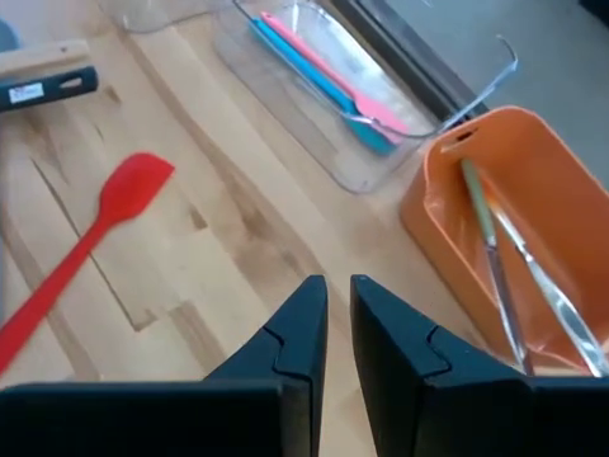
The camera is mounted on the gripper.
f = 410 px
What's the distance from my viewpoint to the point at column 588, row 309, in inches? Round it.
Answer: Looks like 15 inches.
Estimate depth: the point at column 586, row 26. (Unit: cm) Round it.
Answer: 215 centimetres from the camera.
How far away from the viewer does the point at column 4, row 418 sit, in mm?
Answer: It's about 34 millimetres away.
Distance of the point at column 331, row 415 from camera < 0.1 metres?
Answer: No
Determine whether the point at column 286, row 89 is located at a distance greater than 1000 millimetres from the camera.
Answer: No
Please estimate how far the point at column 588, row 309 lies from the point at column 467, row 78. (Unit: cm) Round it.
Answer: They're about 169 centimetres apart.
